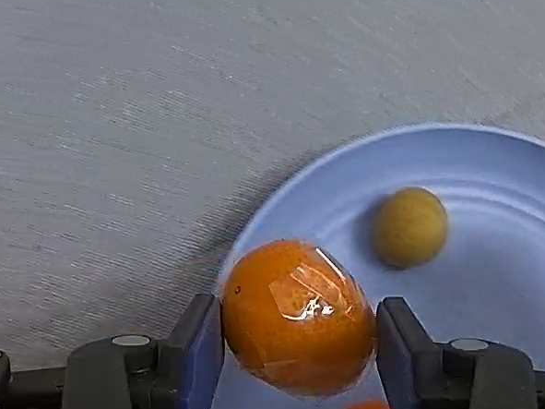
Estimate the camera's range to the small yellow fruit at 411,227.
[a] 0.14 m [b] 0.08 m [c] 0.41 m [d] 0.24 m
d
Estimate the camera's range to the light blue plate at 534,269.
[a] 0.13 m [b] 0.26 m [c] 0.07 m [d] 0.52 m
b
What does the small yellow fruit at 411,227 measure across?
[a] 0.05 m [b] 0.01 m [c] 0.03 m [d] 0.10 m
c
